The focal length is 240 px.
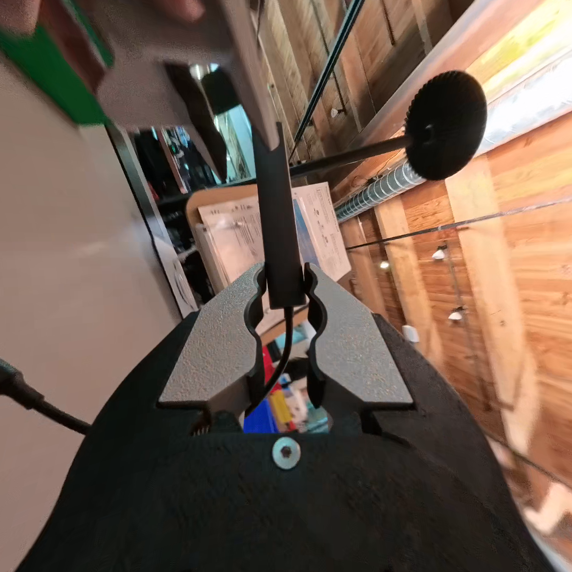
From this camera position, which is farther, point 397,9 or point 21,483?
point 397,9

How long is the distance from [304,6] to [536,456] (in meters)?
7.10

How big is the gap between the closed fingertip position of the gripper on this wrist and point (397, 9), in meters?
4.02

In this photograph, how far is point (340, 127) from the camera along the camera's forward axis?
4220 millimetres

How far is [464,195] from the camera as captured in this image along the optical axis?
2.29 meters

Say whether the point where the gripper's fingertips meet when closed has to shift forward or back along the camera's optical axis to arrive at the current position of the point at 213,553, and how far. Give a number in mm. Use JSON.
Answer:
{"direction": "back", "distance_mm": 115}

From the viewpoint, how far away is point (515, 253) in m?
2.35

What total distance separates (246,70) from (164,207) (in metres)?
0.86

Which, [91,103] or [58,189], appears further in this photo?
[91,103]

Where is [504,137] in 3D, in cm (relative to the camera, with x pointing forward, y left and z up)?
(149.5, -136.0, 92.4)

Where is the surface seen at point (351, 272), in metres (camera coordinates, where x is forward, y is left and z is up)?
(0.783, -0.212, 0.045)

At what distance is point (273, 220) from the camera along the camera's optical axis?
0.14 m

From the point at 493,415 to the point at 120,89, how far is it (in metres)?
4.70

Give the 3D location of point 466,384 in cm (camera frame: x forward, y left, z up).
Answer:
(355.2, -267.0, -146.2)

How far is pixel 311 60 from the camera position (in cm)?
432.8

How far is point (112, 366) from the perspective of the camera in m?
0.22

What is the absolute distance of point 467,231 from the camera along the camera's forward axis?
7.884ft

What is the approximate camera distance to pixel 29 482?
120mm

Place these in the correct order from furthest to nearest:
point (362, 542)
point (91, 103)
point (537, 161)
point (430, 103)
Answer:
point (537, 161) → point (430, 103) → point (91, 103) → point (362, 542)

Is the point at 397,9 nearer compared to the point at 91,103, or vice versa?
the point at 91,103

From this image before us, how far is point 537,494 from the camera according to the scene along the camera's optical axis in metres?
2.68

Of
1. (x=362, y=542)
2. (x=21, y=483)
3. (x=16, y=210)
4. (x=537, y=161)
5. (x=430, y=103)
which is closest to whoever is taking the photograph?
(x=362, y=542)

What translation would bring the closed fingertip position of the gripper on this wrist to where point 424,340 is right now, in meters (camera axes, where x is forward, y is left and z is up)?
(3.555, -2.147, -0.859)

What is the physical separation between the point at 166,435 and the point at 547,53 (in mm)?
2389

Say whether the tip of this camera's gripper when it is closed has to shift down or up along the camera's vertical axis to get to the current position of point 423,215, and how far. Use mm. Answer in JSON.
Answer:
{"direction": "up", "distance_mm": 938}

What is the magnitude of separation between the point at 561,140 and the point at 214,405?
2.93 meters

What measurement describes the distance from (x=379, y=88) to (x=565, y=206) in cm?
253.6
